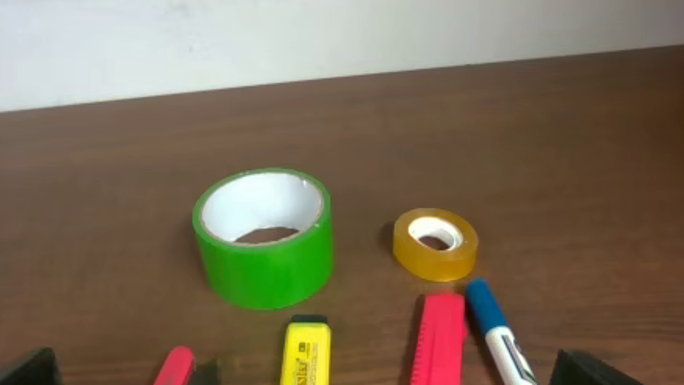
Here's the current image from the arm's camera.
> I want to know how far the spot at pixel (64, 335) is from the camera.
Maybe 30.5 centimetres.
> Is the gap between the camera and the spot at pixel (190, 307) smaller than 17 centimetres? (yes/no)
No.
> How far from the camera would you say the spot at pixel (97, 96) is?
I'd estimate 59.3 centimetres.
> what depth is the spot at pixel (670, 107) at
Looks like 52.1 centimetres.
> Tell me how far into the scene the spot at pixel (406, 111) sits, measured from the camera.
It's about 53.3 centimetres away.
